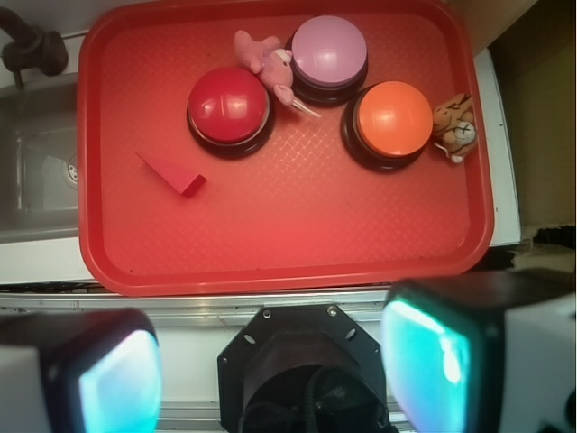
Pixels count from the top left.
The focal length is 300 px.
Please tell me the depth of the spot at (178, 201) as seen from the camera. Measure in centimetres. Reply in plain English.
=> Seen from the camera, the spot at (178, 201) lies at a depth of 29.6 cm.
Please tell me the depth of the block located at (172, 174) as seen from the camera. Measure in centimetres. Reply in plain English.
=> Seen from the camera, the block located at (172, 174) lies at a depth of 27.7 cm.
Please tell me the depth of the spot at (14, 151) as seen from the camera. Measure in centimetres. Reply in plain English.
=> Seen from the camera, the spot at (14, 151) lies at a depth of 32.7 cm.
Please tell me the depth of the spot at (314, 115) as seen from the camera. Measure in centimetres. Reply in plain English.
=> Seen from the camera, the spot at (314, 115) lies at a depth of 28.8 cm.
